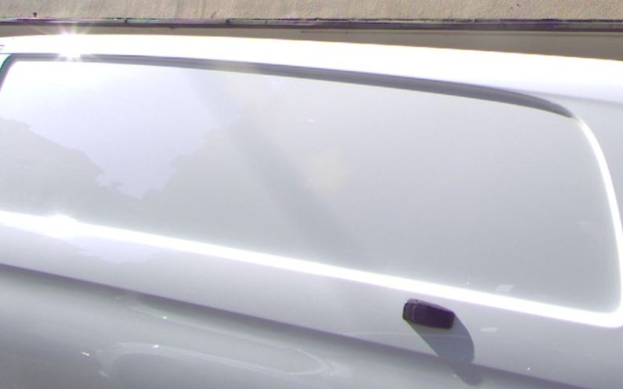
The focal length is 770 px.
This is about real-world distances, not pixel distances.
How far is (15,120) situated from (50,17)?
11.3 m

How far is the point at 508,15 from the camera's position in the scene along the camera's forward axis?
8205 mm

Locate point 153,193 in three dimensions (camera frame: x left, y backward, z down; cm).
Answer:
(46, -240, 0)

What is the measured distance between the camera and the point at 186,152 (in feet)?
7.79

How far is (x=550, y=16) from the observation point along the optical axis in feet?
25.9

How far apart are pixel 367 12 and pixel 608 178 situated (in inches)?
321

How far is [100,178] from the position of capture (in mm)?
2540

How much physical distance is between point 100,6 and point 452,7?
249 inches

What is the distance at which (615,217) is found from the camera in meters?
1.51

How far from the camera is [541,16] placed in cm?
794

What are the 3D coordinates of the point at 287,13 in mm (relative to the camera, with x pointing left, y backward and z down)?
(279, -10198, -2275)

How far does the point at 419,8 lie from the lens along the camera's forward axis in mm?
8909

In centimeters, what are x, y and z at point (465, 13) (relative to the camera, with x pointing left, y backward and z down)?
(-174, -851, -196)

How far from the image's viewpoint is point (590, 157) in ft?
5.04

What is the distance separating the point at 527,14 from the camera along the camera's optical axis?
26.5 ft
